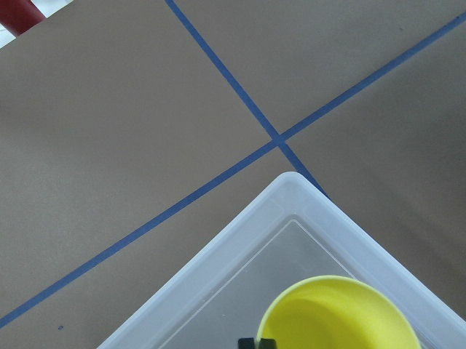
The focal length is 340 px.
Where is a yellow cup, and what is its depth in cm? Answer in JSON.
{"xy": [329, 312], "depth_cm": 22.1}
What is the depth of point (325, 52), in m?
0.43
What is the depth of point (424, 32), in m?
0.41
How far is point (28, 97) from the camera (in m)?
0.49
